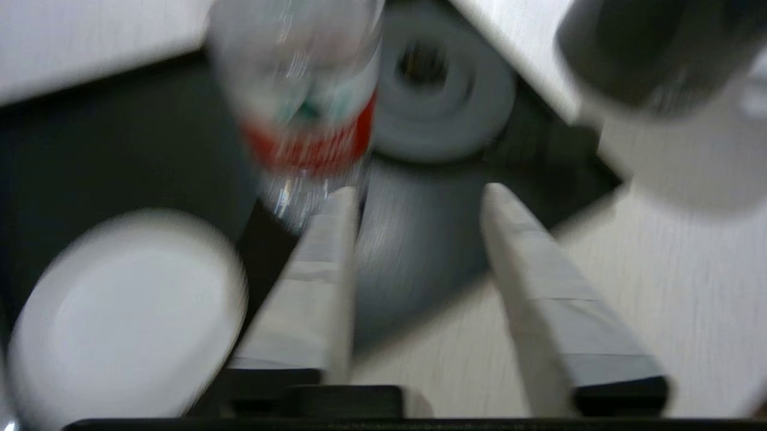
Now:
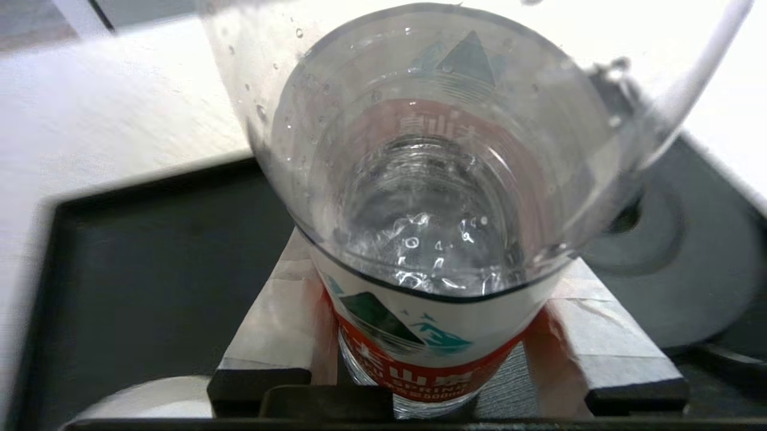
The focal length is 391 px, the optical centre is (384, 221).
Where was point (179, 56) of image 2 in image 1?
out of view
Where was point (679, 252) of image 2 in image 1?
[476, 100]
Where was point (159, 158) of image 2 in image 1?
[35, 75]
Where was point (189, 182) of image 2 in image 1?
[79, 92]
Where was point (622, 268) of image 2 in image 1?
[441, 113]
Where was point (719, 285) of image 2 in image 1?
[499, 117]
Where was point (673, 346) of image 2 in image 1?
[471, 156]
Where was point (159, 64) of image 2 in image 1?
out of view
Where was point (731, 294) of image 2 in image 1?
[506, 122]
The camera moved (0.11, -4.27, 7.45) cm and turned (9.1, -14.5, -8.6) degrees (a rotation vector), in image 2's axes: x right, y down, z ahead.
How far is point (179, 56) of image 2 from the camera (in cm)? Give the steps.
Same point in image 1: out of view, so can't triangulate
Depth ≈ 35.5 cm
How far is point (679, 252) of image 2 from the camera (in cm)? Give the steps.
Same point in image 1: (476, 100)
Lens distortion: small
Without the rotation = (476, 100) rotated by (-9.1, 14.5, 8.6) degrees = (598, 180)
Shift in x = 598 - 679 = -81 px
Pixels from centre = 598 - 384 = 214 px
Depth = (focal length * move right - pixels from centre * move ahead) / shift = (391 * 0.11 - 214 * 7.45) / (-81) = (43.01 - 1594.3) / (-81) = -1551.29 / (-81) = 19.2 cm
